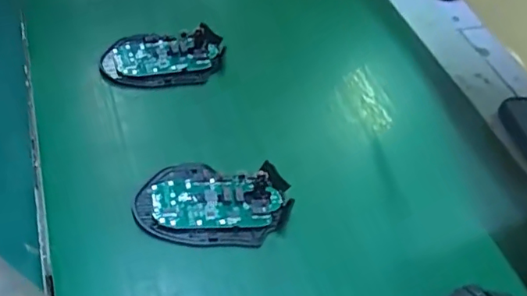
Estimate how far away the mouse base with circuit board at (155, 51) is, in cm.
49.1
